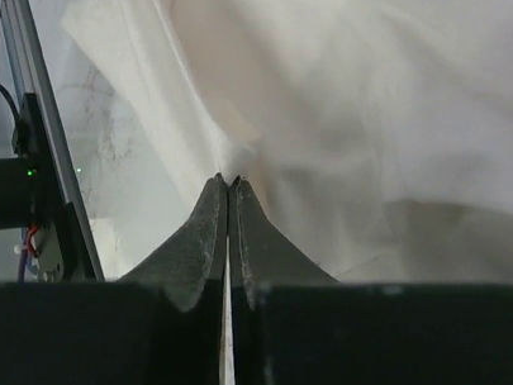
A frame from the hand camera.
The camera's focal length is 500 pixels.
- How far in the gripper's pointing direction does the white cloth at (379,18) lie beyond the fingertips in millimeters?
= 35
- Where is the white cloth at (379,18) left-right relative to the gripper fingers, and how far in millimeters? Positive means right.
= +43
